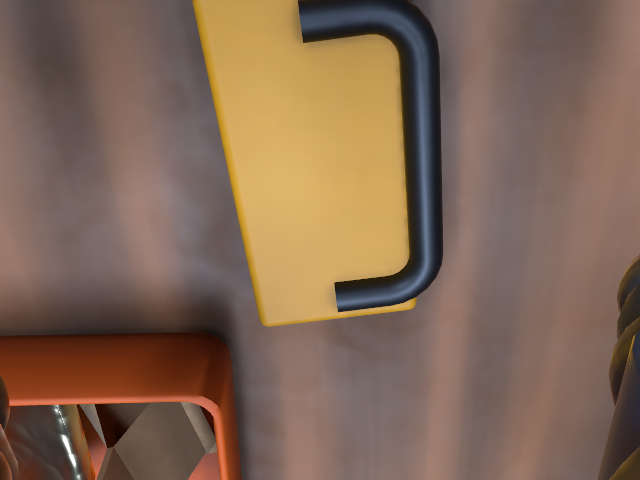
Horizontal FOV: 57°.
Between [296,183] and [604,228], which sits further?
[604,228]

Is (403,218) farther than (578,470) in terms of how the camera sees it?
No

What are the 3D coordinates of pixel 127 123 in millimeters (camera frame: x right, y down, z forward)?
(-57, -34, 173)

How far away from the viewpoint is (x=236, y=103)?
0.490ft

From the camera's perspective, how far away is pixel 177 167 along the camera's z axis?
0.592 ft

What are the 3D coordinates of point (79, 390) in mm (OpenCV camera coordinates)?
(-74, 46, 181)

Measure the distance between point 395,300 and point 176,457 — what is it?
10.0 cm

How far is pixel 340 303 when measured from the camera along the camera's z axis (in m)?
0.175

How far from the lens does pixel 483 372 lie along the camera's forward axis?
226mm

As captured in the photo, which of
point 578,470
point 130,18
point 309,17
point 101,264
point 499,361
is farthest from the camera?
point 578,470

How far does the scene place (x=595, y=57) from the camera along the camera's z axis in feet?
0.555

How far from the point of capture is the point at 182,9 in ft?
0.520

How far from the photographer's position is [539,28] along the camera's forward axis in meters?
0.165

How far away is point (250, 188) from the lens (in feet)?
0.528

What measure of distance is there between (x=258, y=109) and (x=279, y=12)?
0.079ft

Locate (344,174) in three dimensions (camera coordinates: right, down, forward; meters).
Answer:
(0.007, -0.018, 0.160)

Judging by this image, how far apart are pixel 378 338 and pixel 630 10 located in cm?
13.0

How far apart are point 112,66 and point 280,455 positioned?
16.4 centimetres

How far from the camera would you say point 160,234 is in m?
0.191

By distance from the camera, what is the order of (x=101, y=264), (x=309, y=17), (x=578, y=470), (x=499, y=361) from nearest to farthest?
(x=309, y=17), (x=101, y=264), (x=499, y=361), (x=578, y=470)

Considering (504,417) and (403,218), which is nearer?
(403,218)

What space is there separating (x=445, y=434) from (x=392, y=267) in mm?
102

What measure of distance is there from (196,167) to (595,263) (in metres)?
0.139
